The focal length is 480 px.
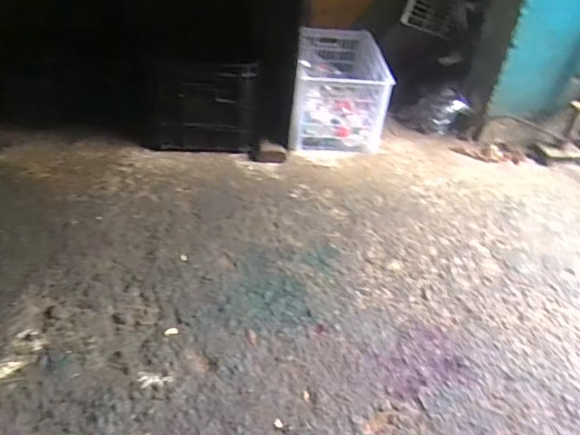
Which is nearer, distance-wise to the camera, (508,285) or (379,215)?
(508,285)

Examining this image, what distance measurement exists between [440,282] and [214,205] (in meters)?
0.651

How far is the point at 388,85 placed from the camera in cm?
152.7

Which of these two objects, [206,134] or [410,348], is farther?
[206,134]

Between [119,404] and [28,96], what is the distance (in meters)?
1.144

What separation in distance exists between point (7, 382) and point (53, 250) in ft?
1.203

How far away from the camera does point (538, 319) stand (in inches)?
45.07

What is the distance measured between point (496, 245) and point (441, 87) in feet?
2.648

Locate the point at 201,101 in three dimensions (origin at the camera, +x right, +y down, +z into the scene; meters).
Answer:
(-0.279, -0.364, 1.515)

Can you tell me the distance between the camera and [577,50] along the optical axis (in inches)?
64.54

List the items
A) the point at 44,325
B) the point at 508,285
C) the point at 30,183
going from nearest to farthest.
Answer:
the point at 44,325 → the point at 508,285 → the point at 30,183

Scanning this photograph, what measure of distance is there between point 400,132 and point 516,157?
1.380ft

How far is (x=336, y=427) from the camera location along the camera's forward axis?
0.895 metres

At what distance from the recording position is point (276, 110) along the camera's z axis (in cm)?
148.2

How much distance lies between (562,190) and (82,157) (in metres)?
1.565

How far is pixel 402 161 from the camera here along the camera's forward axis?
1.677m

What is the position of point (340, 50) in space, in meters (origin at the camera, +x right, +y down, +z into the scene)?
(0.193, -0.644, 1.850)

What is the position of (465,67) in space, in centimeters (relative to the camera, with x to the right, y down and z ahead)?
(66.9, -57.4, 184.0)

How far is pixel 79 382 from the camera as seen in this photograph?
936 mm

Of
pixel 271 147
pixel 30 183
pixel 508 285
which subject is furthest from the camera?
pixel 271 147

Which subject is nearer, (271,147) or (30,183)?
(30,183)

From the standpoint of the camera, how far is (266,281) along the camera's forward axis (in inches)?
46.43

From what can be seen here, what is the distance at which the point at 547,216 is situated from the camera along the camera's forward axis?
147.3 cm
